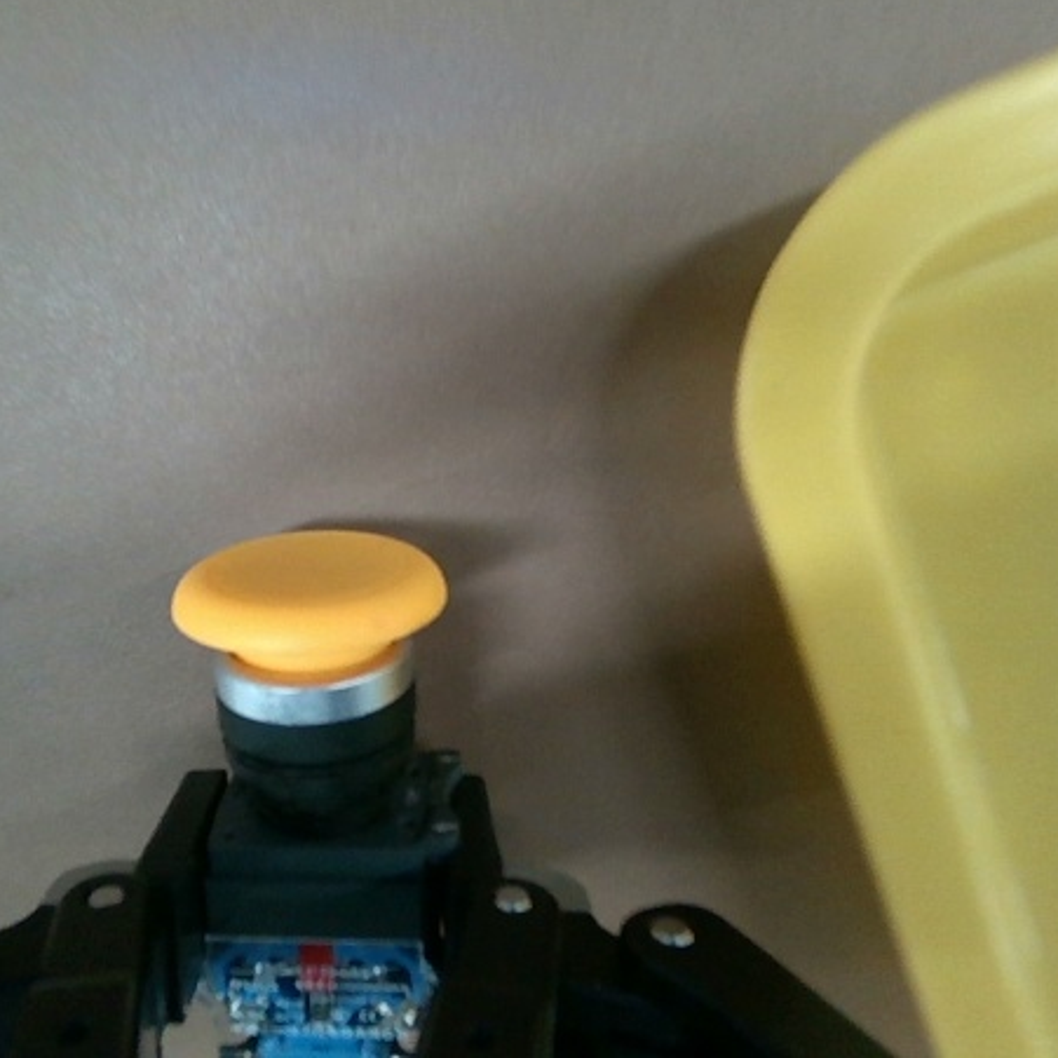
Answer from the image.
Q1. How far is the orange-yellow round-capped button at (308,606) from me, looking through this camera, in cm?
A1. I'd say 12.5 cm.

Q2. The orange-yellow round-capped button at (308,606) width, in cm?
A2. I'd put it at 3.9 cm.

